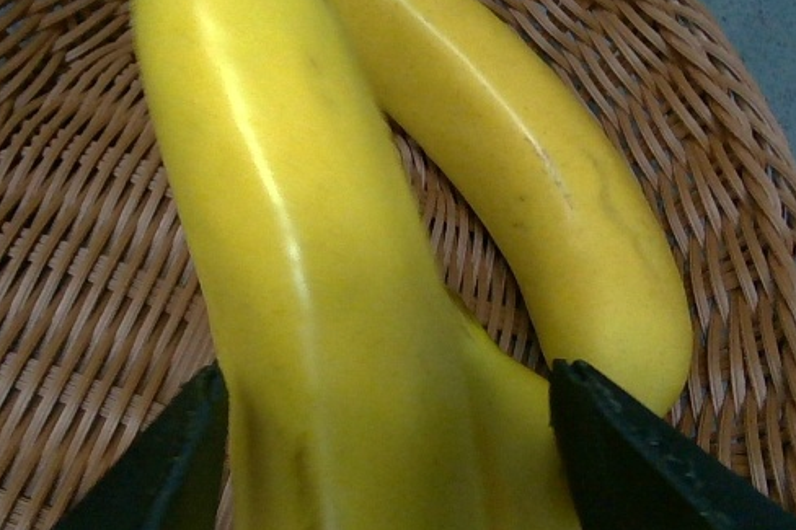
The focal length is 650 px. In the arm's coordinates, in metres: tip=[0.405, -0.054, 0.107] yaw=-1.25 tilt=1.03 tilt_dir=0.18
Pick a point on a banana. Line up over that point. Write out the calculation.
Banana: pixel (299, 307)
Spot straight below the gripper: (365, 378)
Error right in the picture ~ -0.011 m
Error up in the picture ~ 0.010 m
Picture right, in the arm's axes = (cos(yaw), sin(yaw)) = (cos(-1.25), sin(-1.25)) = (0.315, -0.949)
Picture up, in the arm's axes = (-sin(yaw), cos(yaw)) = (0.949, 0.315)
Move = error right * picture right + error up * picture up = -0.011 * (0.315, -0.949) + 0.010 * (0.949, 0.315) = (0.006, 0.014) m
Target = tip + move = (0.405, -0.054) + (0.006, 0.014) = (0.411, -0.040) m
Length of the move = sqrt(0.006**2 + 0.014**2) = 0.015 m
Lined up before the move (within 0.02 m)? 0.015 < 0.02, so yes
